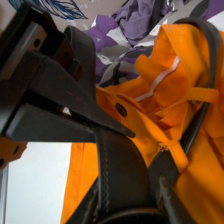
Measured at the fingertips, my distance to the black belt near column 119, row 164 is 27 mm.
